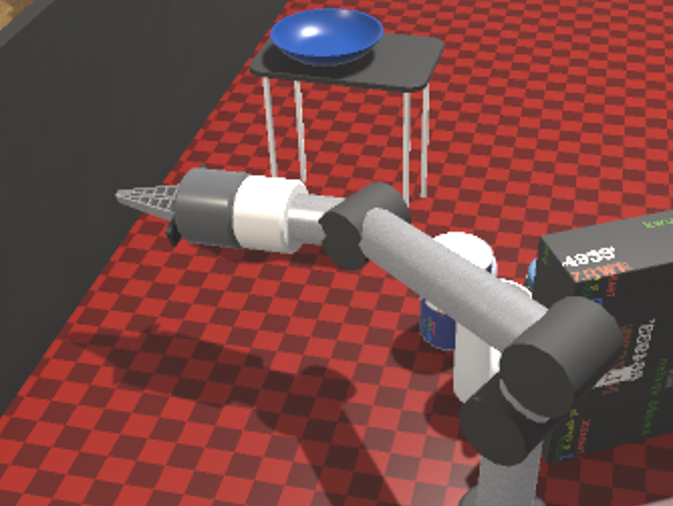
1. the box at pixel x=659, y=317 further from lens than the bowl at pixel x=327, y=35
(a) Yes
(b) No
(b) No
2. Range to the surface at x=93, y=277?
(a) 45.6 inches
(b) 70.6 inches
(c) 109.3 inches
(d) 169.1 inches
(a) 45.6 inches
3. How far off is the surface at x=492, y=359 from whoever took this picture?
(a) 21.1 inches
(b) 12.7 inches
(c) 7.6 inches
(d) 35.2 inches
(d) 35.2 inches
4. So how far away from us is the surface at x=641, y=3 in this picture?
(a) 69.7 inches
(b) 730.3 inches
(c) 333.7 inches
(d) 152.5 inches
(a) 69.7 inches
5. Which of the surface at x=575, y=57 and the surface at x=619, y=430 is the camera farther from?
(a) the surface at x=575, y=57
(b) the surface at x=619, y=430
(a) the surface at x=575, y=57
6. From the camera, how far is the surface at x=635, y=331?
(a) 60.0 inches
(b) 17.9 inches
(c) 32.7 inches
(c) 32.7 inches
